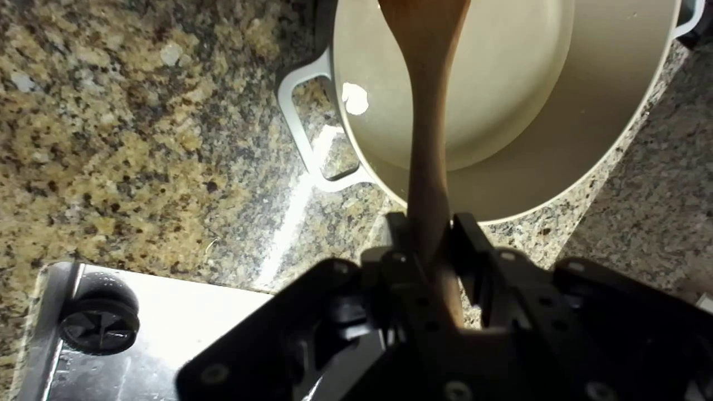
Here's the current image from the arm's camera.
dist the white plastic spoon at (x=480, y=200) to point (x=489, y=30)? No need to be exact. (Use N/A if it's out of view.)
N/A

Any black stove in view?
No.

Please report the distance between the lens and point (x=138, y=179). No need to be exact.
13 inches.

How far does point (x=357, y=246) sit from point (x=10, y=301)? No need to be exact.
12 inches.

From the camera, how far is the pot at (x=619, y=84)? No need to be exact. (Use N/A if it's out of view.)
12 inches.

